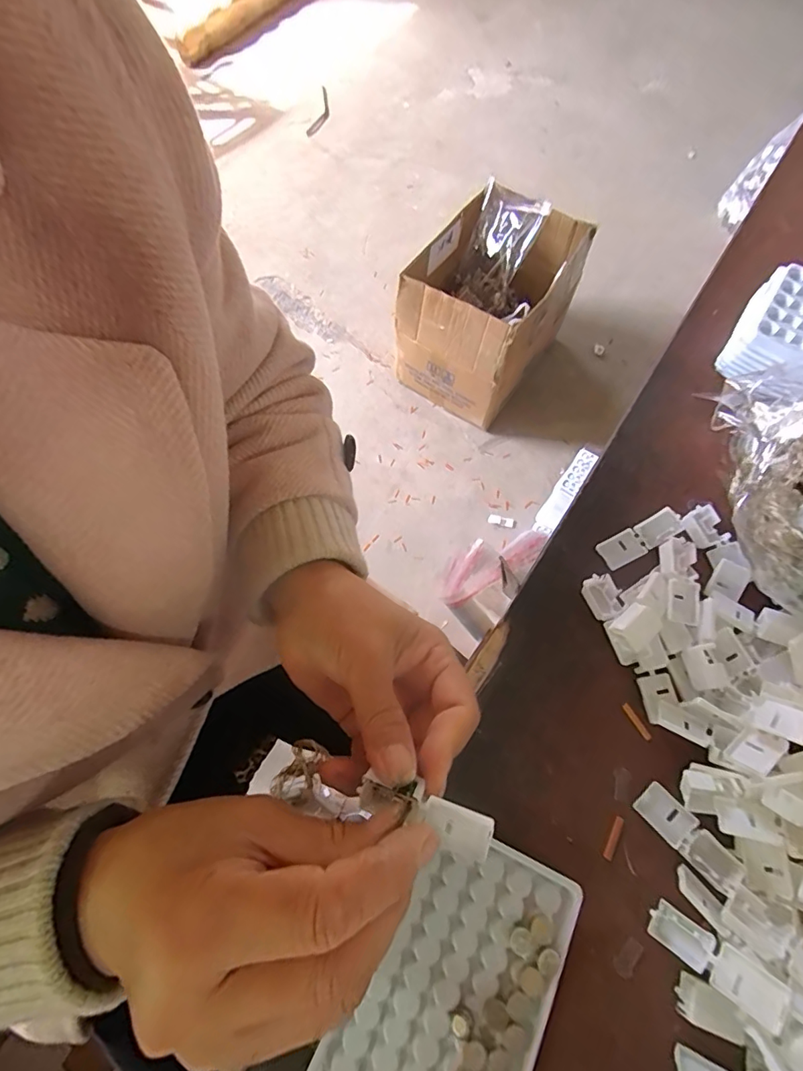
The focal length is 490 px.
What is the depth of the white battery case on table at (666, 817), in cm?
26.6
